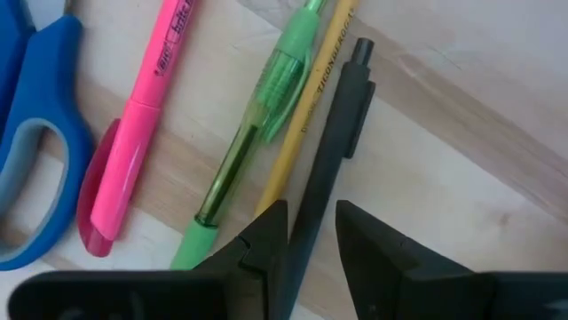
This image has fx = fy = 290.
1. Work out how far left or right the green pen at column 257, row 116 is from the claw. Answer in centimeters.
Left by 2.1 cm.
2. How much reach is still needed along the approach axis to get level with the yellow pencil at column 305, row 106 (centimeters)?
Approx. 1.3 cm.
3. For the pink highlighter at column 133, row 133, give the up-or-down offset from the gripper's boresight in the wrist image. Answer in centimeters.
Up by 2.8 cm.
4. need the TCP aimed at the black pen at column 321, row 169, camera frame up or down?
Up.
5. How far is the blue scissors at column 36, row 141 from the end of the gripper fingers (centimeters)?
Approx. 11.1 cm.
6. is the gripper right of the pink highlighter at column 133, row 133
Yes.
